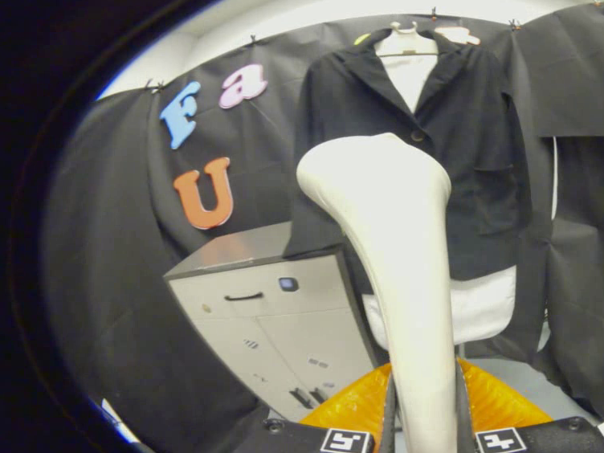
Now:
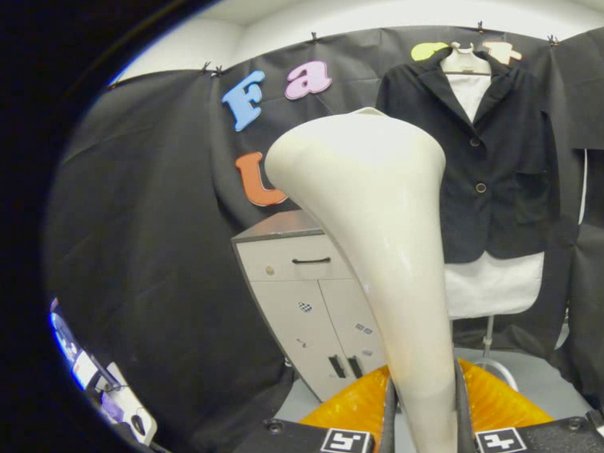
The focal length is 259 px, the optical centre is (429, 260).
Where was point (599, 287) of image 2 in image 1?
[579, 287]
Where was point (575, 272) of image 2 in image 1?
[551, 272]
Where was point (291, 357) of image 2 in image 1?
[254, 391]
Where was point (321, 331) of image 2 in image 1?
[275, 367]
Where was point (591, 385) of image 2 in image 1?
[580, 389]
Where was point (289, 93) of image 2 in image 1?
[223, 102]
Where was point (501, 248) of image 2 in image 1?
[462, 265]
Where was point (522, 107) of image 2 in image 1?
[478, 91]
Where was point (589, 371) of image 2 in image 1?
[576, 374]
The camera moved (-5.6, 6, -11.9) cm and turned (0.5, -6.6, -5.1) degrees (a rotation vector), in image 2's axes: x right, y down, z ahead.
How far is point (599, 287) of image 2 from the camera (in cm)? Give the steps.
In image 1: (579, 287)
Lens distortion: too large to triangulate
Estimated depth ~ 102.3 cm
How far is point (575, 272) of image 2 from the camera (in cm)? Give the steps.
In image 1: (551, 272)
Lens distortion: too large to triangulate
Estimated depth ~ 113.5 cm
